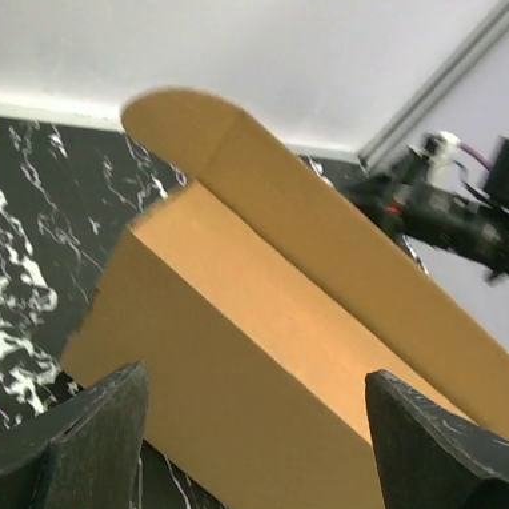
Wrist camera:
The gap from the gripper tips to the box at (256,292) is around 13.2 cm.
